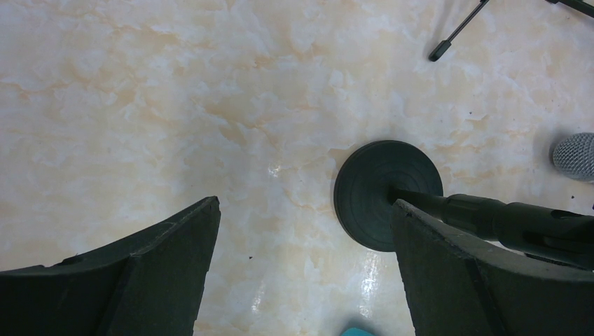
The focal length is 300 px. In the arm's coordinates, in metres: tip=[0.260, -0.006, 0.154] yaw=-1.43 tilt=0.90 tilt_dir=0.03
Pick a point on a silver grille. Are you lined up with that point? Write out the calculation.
Silver grille: at (575, 156)
Going straight down, the gripper lands at: (280, 192)
Gap right in the picture ≈ 0.293 m
Gap up in the picture ≈ 0.037 m
Picture right, in the arm's axes = (cos(yaw), sin(yaw)) = (cos(-1.43), sin(-1.43)) = (0.140, -0.990)
Picture up, in the arm's axes = (-sin(yaw), cos(yaw)) = (0.990, 0.140)
Move = gap right × picture right + gap up × picture up = 0.293 × (0.140, -0.990) + 0.037 × (0.990, 0.140) = (0.078, -0.285) m
Target = tip + move = (0.260, -0.006) + (0.078, -0.285) = (0.338, -0.291) m
Length of the move = √(0.078² + (-0.285)²) = 0.295 m
Lined up (within 0.02 m)? 0.295 ≥ 0.02, so no
